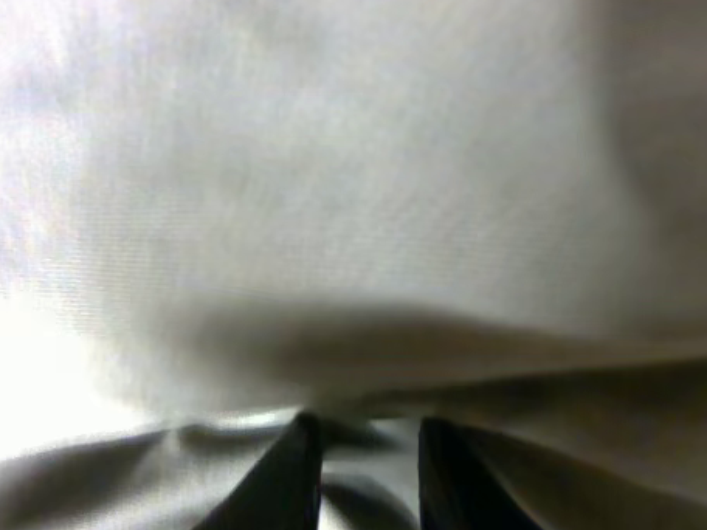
Query: Please compute the straight-line distance between the point at (247, 354) and the point at (278, 276). (Unit: centimetres) Tell me briefly.
Result: roughly 1.9 cm
Query: Please estimate how far the point at (227, 227) lies from the point at (200, 512). (Unit: centimetres) Answer in a sentence.
Result: They're about 6.5 cm apart.
Query: In this picture, how far from the camera is the point at (515, 99), in centimetres? Tell me briefly.
Result: Looks like 8.6 cm.
